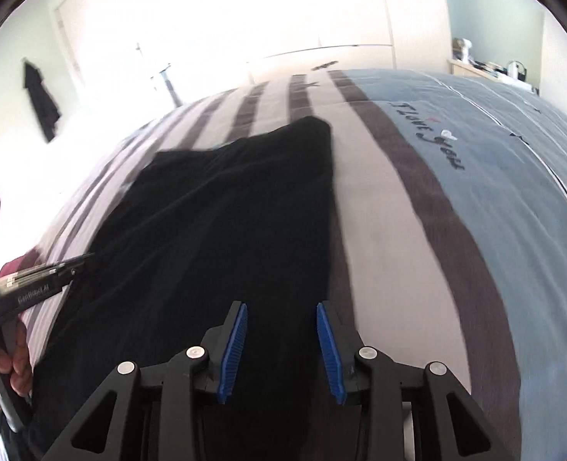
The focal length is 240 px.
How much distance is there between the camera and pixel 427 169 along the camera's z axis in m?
0.200

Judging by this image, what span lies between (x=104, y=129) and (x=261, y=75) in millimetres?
1771

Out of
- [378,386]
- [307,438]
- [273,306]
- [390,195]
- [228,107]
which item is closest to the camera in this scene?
[378,386]

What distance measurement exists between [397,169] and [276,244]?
14.3cm

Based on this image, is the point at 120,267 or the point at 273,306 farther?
the point at 120,267

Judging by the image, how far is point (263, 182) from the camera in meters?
0.218

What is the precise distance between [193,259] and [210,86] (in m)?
1.253

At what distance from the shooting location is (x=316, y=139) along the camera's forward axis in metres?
0.251

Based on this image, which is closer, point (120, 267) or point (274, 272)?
point (274, 272)

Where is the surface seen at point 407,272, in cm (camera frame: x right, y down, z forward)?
(8.0, 2.6, 13.7)

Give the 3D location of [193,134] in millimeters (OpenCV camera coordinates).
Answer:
(-178, -194, 422)

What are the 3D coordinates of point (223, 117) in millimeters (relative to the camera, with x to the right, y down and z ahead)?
(-123, -238, 444)

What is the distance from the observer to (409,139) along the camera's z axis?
0.794 ft

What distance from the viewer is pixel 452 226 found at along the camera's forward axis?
5.93 inches

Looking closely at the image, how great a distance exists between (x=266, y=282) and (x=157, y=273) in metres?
0.095

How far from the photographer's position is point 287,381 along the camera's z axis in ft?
0.346

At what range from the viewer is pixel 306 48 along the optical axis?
0.916m

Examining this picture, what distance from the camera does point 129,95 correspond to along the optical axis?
1471mm

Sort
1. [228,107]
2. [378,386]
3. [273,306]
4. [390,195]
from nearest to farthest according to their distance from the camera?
[378,386]
[273,306]
[390,195]
[228,107]

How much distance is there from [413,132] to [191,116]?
514mm

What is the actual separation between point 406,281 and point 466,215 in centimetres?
8.9

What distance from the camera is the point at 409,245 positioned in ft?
0.493

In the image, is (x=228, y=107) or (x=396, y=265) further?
(x=228, y=107)
